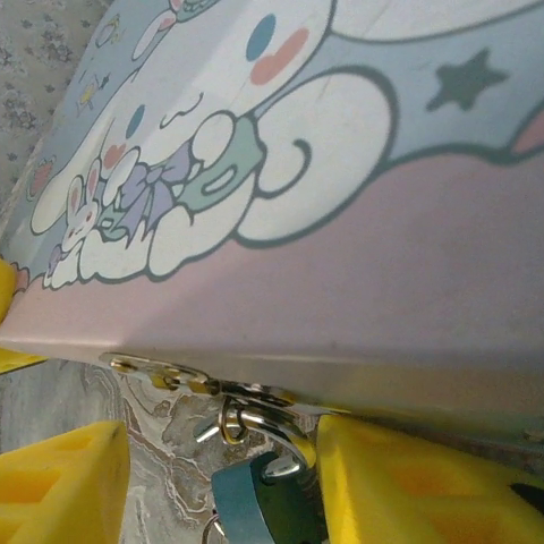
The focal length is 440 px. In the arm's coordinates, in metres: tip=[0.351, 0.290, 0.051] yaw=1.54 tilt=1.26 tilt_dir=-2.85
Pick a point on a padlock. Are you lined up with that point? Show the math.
Padlock: at (254, 506)
Where the gripper would land, going straight down: (266, 454)
Gap right in the image ≈ -0.004 m
Gap up in the image ≈ -0.010 m
Image right, in the arm's axes = (cos(yaw), sin(yaw)) = (cos(1.54), sin(1.54)) = (0.031, 1.000)
Image up, in the arm's axes = (-sin(yaw), cos(yaw)) = (-1.000, 0.031)
Move = gap right * image right + gap up * image up = -0.004 * (0.031, 1.000) + (-0.010) * (-1.000, 0.031) = (0.010, -0.004) m
Goal = tip + move = (0.351, 0.290) + (0.010, -0.004) = (0.361, 0.286) m
Length of the move = sqrt(0.010^2 + (-0.004)^2) = 0.011 m
Lined up (within 0.02 m)? 0.011 < 0.02, so yes
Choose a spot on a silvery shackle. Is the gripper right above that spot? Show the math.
Silvery shackle: at (275, 434)
Where the gripper would land, going straight down: (266, 454)
Gap right in the image ≈ 0.018 m
Gap up in the image ≈ -0.004 m
Image right, in the arm's axes = (cos(yaw), sin(yaw)) = (cos(1.54), sin(1.54)) = (0.031, 1.000)
Image up, in the arm's axes = (-sin(yaw), cos(yaw)) = (-1.000, 0.031)
Move = gap right * image right + gap up * image up = 0.018 * (0.031, 1.000) + (-0.004) * (-1.000, 0.031) = (0.005, 0.018) m
Goal = tip + move = (0.351, 0.290) + (0.005, 0.018) = (0.356, 0.308) m
Length of the move = sqrt(0.005^2 + 0.018^2) = 0.019 m
Lined up (within 0.02 m)? 0.019 < 0.02, so yes
